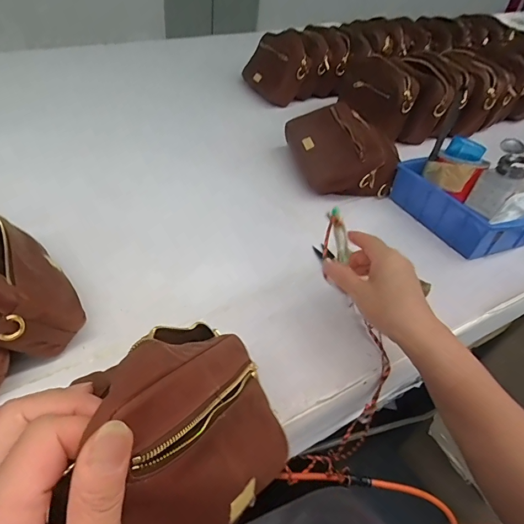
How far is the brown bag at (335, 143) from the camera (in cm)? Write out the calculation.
Edges: (289, 148), (397, 149)
Physical size ≈ 18.7 cm
Size in pixels = √((397 - 289)² + (149 - 148)²) = 108 px
Focal length ≈ 390 px
Depth = focal length · physical size / size in pixels = 390 · 18.7 / 108 = 67.5 cm
